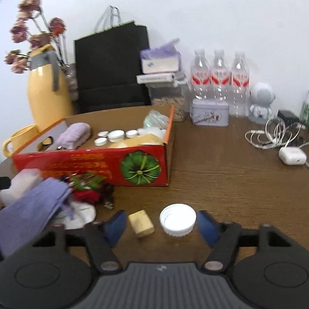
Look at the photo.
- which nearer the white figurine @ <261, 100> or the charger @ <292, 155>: the charger
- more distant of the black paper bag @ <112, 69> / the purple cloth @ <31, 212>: the black paper bag
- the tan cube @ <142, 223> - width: 24 millimetres
